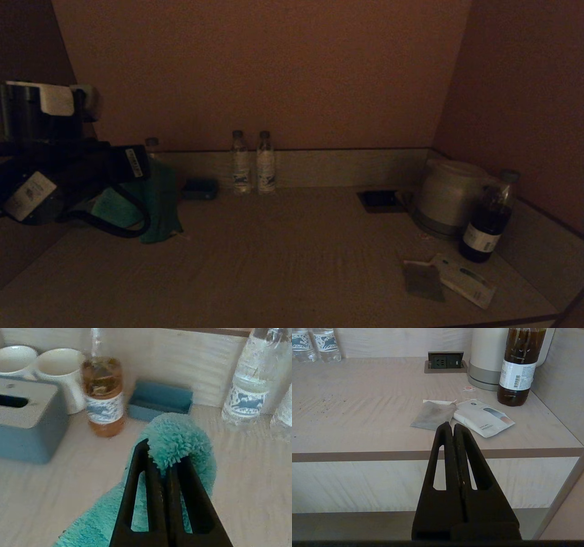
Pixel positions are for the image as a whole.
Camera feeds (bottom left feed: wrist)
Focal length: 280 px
Input: what is distance of the teal tray at (158, 401) to the camera
I need it in centimeters. Tell me briefly.
Output: 53.5 cm from the camera.
Input: Let me check the distance from the teal tray at (158, 401) to the amber bottle at (103, 391). I need it in centimeters. Tell me briefly.
Output: Estimated: 13.5 cm.
Input: Checking: how far is the point at (64, 420) from the grey tissue box at (3, 416)? I need it in centimeters. Tell me briefly.
Output: It comes to 10.8 cm.
Input: Is the gap between the camera and the amber bottle at (103, 391) smaller than 100 cm? Write 1 for yes and 0 for no.
Output: 1
Input: Judging from the image, how far is the point at (76, 361) from the point at (76, 502)? I need it in centimeters. Tell me briefly.
Output: About 25.4 cm.
Input: what depth is the grey tissue box at (3, 416) at
I need it in centimeters. Tell me briefly.
Output: The grey tissue box at (3, 416) sits about 41.0 cm away.
Input: Any idea how far the point at (263, 395) is from the point at (32, 386)? I need it in centimeters. Tell me briefly.
Output: ~37.6 cm
